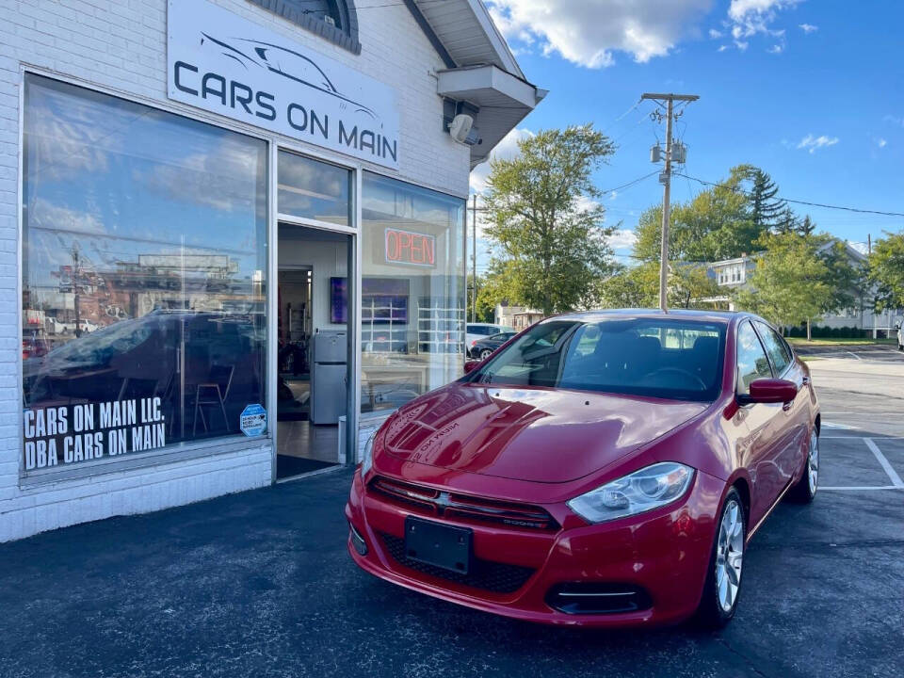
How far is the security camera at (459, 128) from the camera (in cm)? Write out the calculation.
Endpoints: (461, 113), (461, 143)
Real size ≈ 33.3 cm
Apparent size = 143 - 113 = 30 px
Focal length ≈ 670 px
Depth = focal length · real size / apparent size = 670 · 33.3 / 30 = 743.7 cm
